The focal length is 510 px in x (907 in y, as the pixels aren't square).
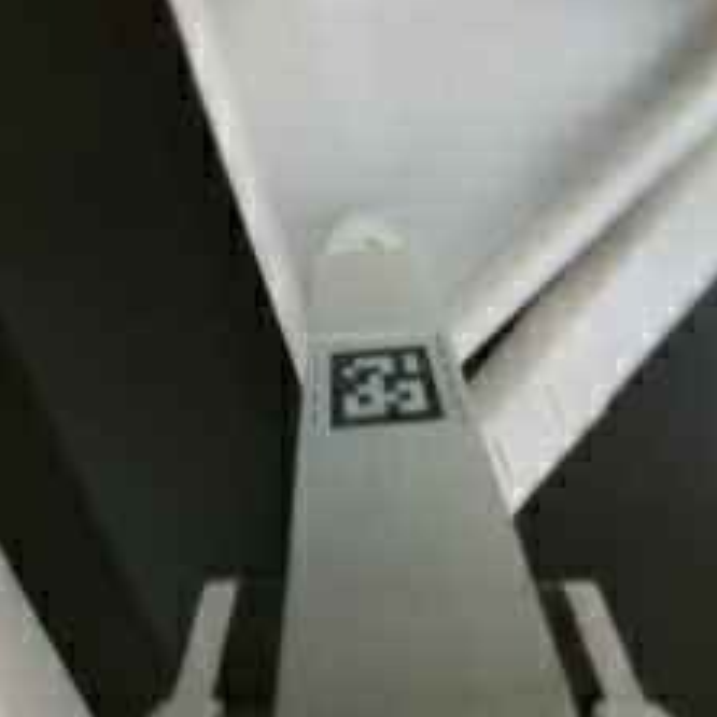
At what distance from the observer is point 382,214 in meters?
0.188

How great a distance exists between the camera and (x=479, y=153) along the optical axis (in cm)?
18.7

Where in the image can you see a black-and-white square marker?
[389, 385]

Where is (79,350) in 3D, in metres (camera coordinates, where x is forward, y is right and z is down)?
(0.191, -0.104, -0.002)

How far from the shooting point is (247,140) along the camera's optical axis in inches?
6.99

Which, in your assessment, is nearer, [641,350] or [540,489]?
[641,350]

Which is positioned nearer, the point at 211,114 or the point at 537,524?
the point at 211,114

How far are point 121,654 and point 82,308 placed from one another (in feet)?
0.261

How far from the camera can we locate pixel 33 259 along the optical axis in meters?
0.187

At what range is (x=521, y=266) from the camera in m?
0.187

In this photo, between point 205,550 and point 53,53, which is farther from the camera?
point 205,550

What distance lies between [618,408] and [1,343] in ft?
0.774

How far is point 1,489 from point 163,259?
8.1cm

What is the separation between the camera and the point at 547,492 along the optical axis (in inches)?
8.10

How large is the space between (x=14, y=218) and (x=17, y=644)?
3.67 inches

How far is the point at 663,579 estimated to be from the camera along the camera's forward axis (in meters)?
0.214

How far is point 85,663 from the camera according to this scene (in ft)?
0.679

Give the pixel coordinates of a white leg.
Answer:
(385, 482)

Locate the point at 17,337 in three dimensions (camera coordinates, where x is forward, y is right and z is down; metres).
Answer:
(0.190, -0.125, -0.004)
